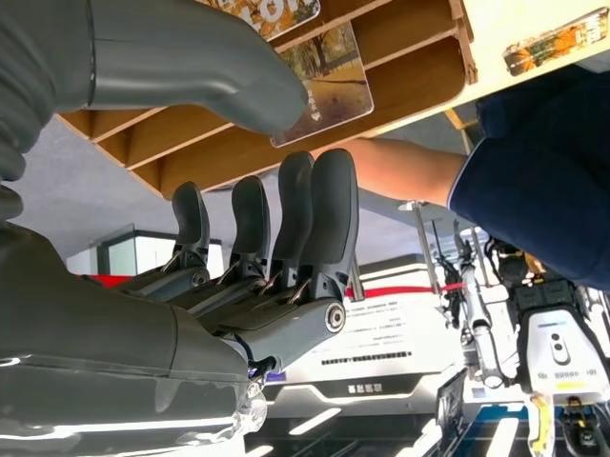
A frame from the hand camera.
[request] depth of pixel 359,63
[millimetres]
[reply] 187 mm
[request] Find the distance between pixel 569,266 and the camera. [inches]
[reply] 22.6 in
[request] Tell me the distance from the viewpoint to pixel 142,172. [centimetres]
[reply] 26.2 cm
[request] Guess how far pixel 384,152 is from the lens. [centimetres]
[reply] 59.0 cm
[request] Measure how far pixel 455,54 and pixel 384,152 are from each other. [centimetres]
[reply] 39.5 cm
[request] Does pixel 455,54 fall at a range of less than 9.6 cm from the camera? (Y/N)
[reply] N
